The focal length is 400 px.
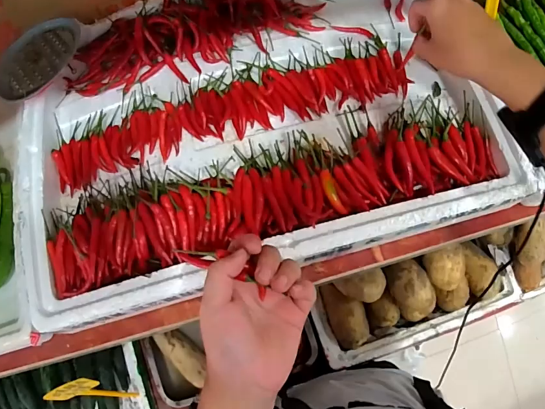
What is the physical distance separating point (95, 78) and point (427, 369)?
3.678 ft

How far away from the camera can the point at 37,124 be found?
449mm

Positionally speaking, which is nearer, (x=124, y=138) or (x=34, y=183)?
(x=34, y=183)

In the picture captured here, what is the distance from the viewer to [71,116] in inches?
20.09

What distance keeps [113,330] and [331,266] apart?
267 mm

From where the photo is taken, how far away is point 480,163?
42.4cm

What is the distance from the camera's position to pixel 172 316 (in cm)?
43.8

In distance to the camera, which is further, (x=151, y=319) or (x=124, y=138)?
(x=124, y=138)

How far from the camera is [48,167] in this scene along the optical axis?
44.1 centimetres

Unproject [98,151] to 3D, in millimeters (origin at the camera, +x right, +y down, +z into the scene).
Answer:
(-221, -72, 468)

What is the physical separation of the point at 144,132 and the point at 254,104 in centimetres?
13.9

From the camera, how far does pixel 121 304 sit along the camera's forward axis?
0.360 m

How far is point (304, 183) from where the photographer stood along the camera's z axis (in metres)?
0.420

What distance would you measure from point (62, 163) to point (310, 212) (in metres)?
0.322

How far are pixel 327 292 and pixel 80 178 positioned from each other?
49.0 cm

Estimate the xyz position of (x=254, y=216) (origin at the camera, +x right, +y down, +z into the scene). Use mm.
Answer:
(-19, 12, 408)

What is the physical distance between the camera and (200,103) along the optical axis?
0.478m

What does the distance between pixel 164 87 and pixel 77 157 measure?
0.463 feet

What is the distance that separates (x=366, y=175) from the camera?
41.5cm

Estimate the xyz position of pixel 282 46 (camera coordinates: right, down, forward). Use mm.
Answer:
(7, -215, 514)
